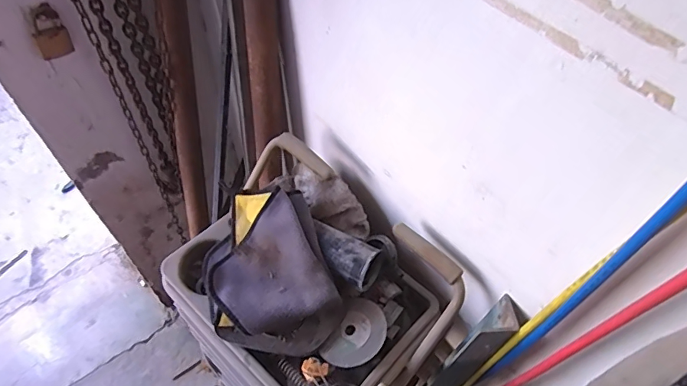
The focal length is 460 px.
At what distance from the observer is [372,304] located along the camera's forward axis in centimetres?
67.4

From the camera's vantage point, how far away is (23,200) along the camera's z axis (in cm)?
176.9

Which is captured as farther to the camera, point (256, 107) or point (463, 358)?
point (256, 107)

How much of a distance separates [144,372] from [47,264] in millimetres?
545

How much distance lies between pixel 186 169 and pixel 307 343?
19.39 inches

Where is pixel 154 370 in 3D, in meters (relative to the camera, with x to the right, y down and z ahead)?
(-0.547, 0.514, 1.337)

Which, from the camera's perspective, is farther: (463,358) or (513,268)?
(463,358)

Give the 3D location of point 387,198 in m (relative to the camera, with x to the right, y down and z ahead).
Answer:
(0.067, 0.009, 0.690)

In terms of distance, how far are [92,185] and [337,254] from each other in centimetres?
60.8

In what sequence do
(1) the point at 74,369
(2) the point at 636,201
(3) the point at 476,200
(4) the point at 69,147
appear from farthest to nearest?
(1) the point at 74,369 → (4) the point at 69,147 → (3) the point at 476,200 → (2) the point at 636,201

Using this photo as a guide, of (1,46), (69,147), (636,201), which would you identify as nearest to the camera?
(636,201)

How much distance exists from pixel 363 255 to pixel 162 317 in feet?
3.308

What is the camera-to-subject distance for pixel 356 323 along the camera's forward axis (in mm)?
665

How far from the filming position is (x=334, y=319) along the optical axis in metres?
0.666

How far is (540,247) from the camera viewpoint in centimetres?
49.6

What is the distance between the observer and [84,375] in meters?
1.318

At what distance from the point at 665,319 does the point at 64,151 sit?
96.3 centimetres

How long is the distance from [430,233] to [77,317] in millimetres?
1256

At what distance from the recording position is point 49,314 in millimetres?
1431

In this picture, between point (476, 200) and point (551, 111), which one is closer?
point (551, 111)

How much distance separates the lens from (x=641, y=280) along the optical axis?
0.405m

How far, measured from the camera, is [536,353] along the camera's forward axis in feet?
1.939

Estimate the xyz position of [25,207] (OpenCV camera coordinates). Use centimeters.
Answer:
(-120.9, 5.5, 176.3)
